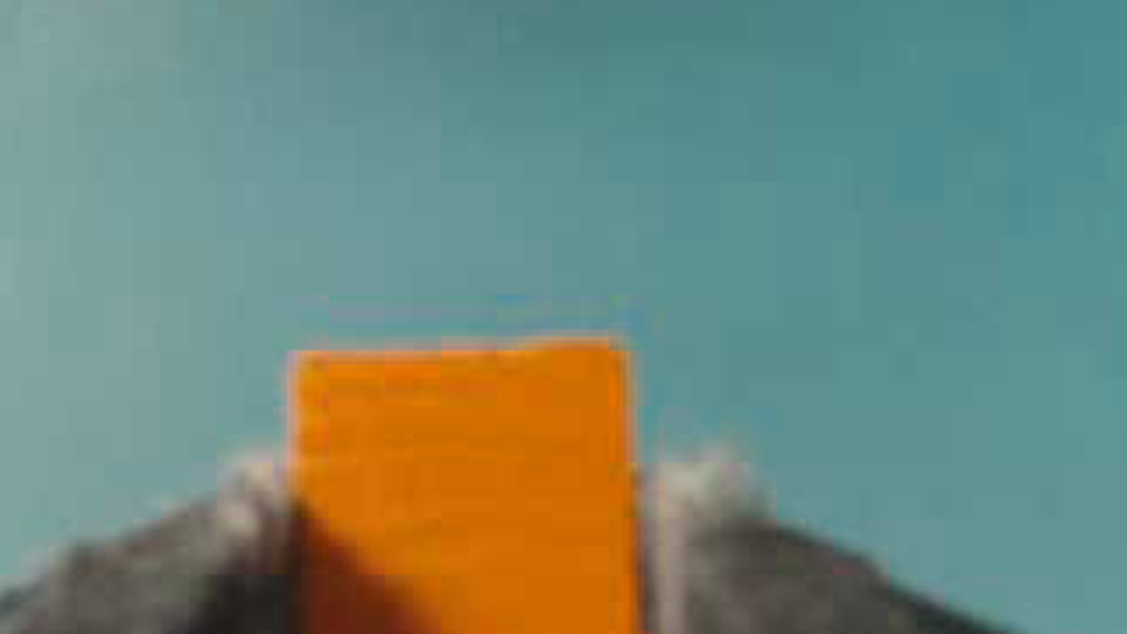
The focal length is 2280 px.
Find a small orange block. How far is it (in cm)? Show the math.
Position in the image: (463, 474)
Opposite edges: (297, 521), (633, 505)
Size in the image = sqrt((633 - 297)^2 + (521 - 505)^2) = 336 px
True size: about 2.3 cm
Depth = focal length * true size / size in the image = 2280 * 2.3 / 336 = 15.6 cm
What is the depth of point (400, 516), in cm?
15.5
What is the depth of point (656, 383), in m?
0.383
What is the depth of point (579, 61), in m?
0.389
